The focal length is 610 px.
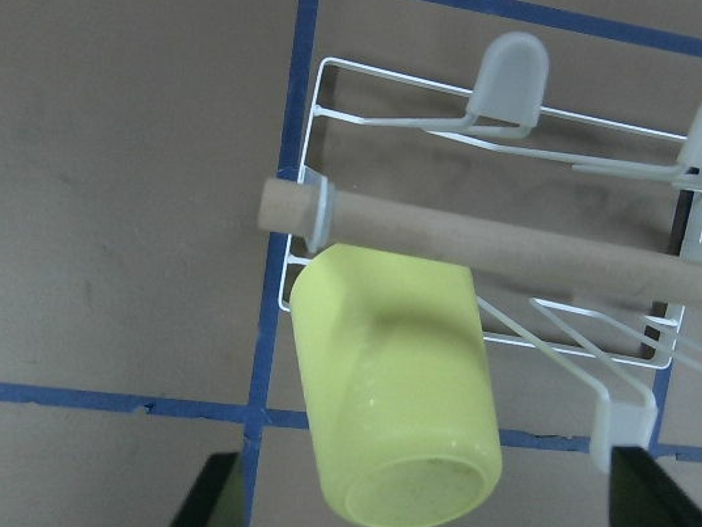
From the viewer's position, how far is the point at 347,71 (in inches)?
12.40

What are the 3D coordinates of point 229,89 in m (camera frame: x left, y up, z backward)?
(0.062, 0.089, -0.313)

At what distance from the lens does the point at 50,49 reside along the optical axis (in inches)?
11.88

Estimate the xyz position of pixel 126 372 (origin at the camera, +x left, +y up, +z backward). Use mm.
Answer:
(120, -58, -333)

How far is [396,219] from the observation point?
0.510 feet

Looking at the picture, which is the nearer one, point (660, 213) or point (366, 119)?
point (366, 119)

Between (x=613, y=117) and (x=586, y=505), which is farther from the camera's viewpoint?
(x=586, y=505)

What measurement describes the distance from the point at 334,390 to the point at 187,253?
15.6cm

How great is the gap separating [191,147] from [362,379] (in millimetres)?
178

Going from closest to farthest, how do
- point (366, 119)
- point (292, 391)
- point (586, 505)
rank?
point (366, 119), point (292, 391), point (586, 505)

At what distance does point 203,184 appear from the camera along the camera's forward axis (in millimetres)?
320

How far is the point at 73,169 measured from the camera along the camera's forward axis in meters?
0.31

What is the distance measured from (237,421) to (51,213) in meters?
0.15

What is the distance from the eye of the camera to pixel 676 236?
1.145 ft

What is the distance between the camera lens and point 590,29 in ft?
1.06

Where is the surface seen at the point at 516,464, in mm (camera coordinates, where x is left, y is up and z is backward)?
(-99, -120, -364)

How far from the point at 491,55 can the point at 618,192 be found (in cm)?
20.7

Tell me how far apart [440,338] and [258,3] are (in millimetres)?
204

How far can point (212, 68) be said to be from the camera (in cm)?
31.0

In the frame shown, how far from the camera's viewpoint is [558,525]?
0.37m

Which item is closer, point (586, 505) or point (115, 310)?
point (115, 310)

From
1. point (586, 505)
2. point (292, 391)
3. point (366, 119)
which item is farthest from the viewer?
point (586, 505)

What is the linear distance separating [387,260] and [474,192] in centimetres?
13.1
